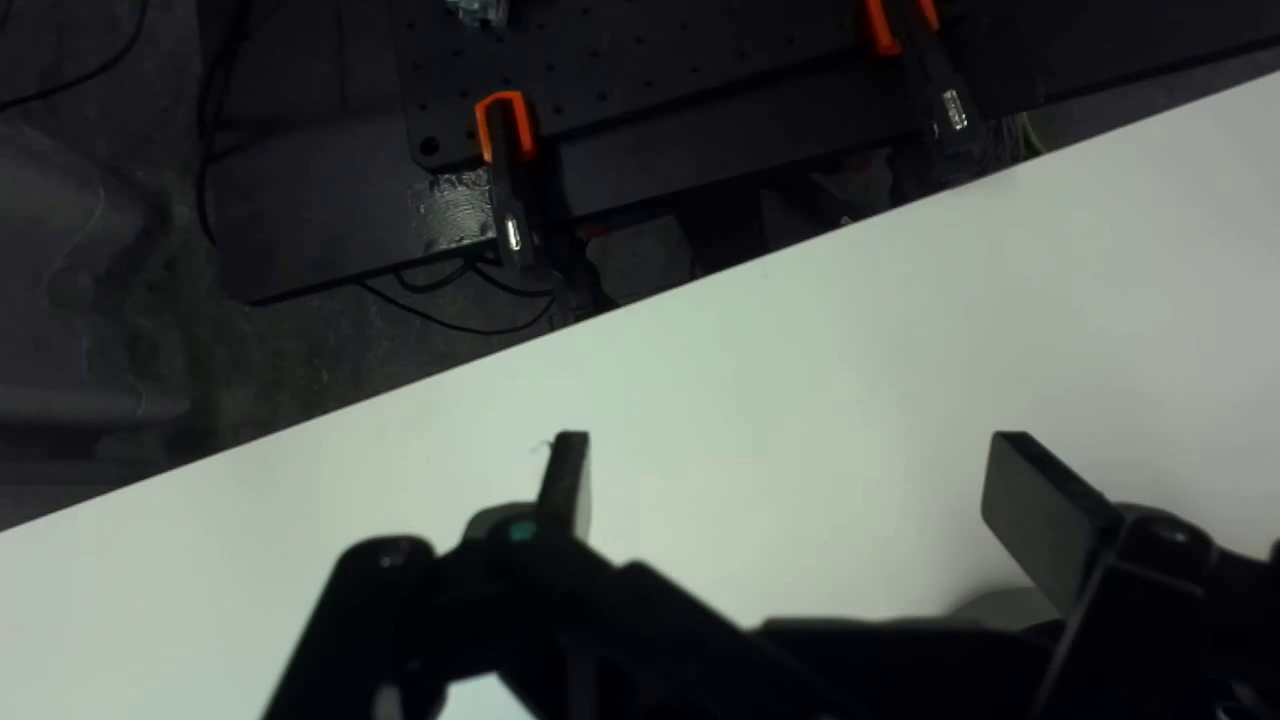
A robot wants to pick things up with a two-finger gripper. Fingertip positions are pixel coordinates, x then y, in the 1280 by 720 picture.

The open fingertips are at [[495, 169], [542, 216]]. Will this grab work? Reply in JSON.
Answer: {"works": false, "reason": "too_narrow"}

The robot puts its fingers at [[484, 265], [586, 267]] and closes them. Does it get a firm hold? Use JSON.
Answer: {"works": true}

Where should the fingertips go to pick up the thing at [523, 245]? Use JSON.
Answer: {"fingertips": [[485, 201], [553, 184]]}

